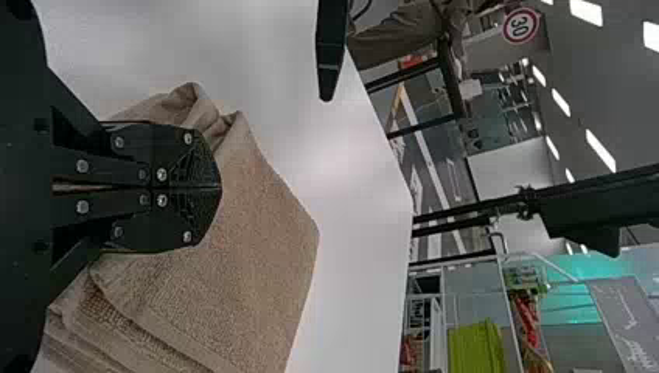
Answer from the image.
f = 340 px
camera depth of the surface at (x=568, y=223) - 177.1 centimeters.
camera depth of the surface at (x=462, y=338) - 145.9 centimeters.
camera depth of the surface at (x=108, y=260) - 16.7 centimeters.
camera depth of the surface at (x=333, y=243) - 44.2 centimeters.
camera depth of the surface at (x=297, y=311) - 27.9 centimeters.
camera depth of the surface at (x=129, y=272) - 17.8 centimeters.
